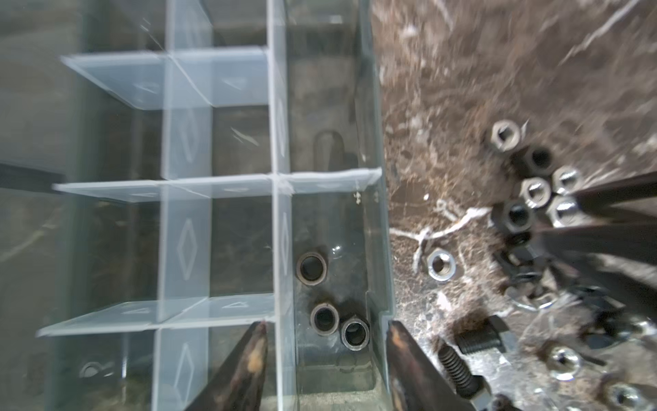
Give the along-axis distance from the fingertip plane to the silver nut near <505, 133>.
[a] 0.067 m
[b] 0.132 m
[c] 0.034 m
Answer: b
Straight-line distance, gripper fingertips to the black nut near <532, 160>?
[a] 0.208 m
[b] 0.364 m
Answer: a
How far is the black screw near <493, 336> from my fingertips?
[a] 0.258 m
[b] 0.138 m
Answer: b
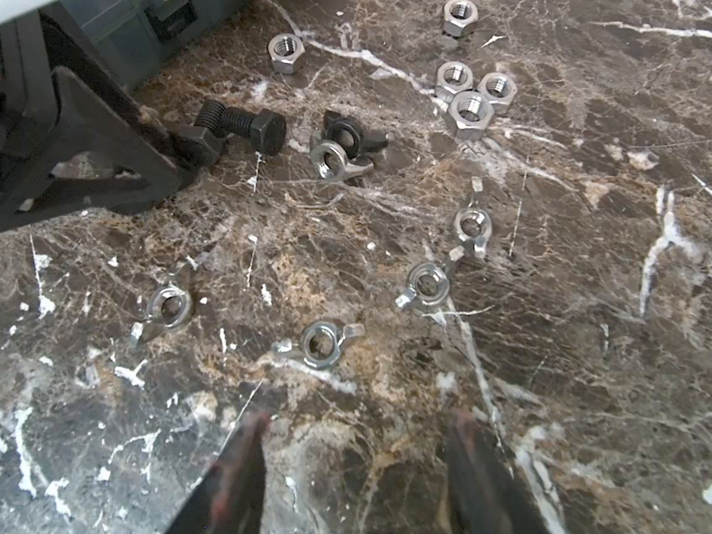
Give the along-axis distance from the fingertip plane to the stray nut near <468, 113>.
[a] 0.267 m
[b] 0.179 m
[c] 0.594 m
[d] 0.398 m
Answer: b
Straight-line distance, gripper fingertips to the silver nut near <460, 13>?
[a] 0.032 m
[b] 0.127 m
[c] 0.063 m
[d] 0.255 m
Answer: d
